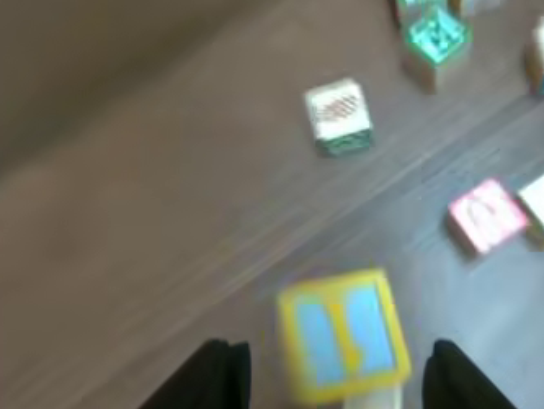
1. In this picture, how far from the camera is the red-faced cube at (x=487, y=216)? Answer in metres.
Around 0.288 m
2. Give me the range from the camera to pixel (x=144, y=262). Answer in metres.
Around 0.363 m
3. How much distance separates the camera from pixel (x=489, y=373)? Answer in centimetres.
Around 29.2 cm
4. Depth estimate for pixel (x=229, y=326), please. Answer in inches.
Around 13.3 in
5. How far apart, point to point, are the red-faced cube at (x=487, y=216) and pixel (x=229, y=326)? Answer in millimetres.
Around 169 mm
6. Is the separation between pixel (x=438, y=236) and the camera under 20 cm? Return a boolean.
False
